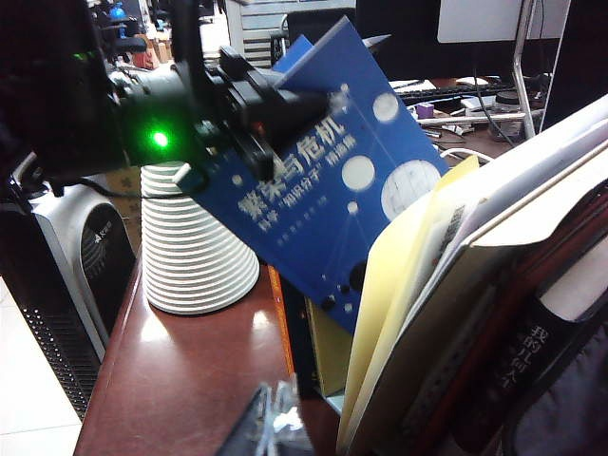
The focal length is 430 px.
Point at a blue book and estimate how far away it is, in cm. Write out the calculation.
Location: (366, 161)
Opposite edges: (268, 262), (401, 103)
Apparent size = sqrt((401 - 268)^2 + (262 - 103)^2) = 207 px
True size: about 16.1 cm
Distance from the camera = focal length * true size / apparent size = 430 * 16.1 / 207 = 33.4 cm
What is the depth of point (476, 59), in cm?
100.3
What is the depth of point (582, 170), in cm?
19.5
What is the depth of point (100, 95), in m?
0.24
